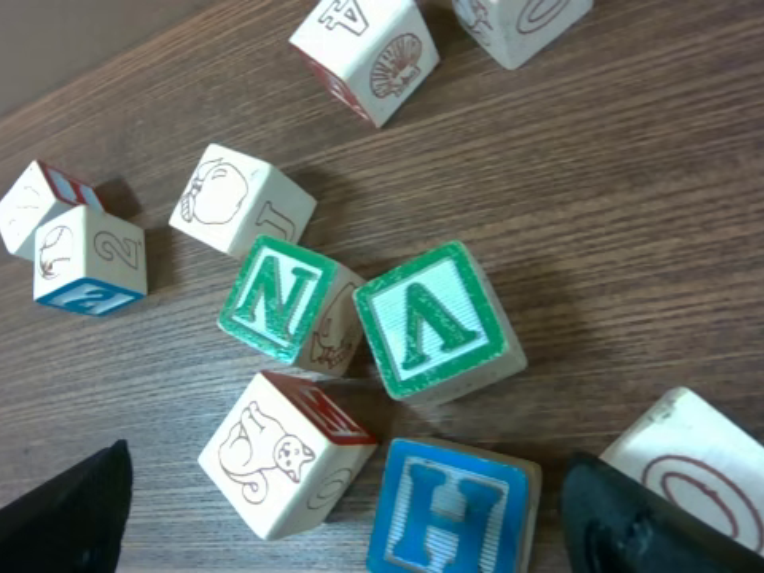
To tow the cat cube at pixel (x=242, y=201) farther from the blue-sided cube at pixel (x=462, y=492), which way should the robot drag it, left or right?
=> left
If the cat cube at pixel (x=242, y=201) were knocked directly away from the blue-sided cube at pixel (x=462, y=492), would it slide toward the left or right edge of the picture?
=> left
